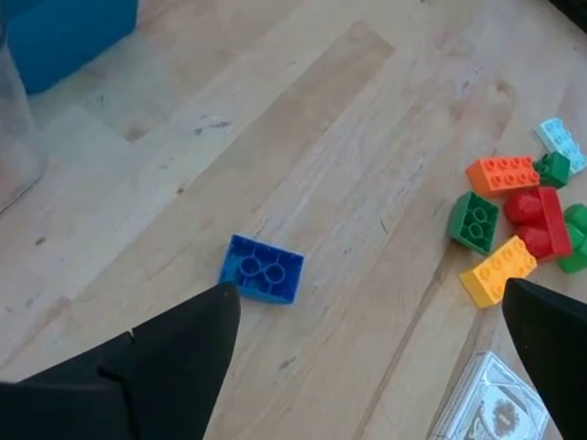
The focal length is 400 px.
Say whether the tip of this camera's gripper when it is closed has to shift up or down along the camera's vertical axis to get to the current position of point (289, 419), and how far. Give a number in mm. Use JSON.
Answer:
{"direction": "down", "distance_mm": 103}

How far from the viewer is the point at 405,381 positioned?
0.270 meters

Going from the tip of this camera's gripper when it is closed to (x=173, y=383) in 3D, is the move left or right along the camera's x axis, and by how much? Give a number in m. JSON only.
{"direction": "left", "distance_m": 0.043}

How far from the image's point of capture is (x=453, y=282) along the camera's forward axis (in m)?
0.309

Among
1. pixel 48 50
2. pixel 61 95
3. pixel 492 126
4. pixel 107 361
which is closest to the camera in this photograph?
pixel 107 361

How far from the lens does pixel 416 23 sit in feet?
1.349

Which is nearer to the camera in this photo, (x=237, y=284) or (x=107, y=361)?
(x=107, y=361)

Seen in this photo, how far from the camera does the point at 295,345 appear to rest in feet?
0.853

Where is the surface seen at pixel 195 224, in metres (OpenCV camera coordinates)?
(-0.065, 0.003, 0.271)

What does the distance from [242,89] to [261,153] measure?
57 millimetres

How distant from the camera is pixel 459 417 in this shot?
251 millimetres

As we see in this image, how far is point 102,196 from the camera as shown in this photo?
0.262m

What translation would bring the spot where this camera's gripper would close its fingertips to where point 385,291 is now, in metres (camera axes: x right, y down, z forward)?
(0.048, 0.033, 0.183)

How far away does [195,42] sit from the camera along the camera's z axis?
324mm

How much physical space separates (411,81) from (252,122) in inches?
6.75

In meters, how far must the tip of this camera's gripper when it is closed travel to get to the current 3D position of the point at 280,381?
0.166

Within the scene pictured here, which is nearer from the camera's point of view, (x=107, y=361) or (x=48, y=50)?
(x=107, y=361)

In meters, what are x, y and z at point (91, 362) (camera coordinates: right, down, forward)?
(-0.032, 0.023, 0.066)

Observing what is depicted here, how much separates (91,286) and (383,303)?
0.191 m

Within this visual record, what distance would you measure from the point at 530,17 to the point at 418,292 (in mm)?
423

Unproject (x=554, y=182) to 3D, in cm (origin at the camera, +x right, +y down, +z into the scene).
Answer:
(24.5, -3.5, 34.7)

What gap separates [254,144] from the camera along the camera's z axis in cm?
30.5

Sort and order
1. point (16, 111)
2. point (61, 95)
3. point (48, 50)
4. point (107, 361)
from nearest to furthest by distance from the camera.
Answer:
1. point (107, 361)
2. point (16, 111)
3. point (48, 50)
4. point (61, 95)

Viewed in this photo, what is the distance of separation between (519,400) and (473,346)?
4.7cm

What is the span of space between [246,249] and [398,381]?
0.139m

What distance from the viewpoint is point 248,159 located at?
0.300 m

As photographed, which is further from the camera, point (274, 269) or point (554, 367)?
point (274, 269)
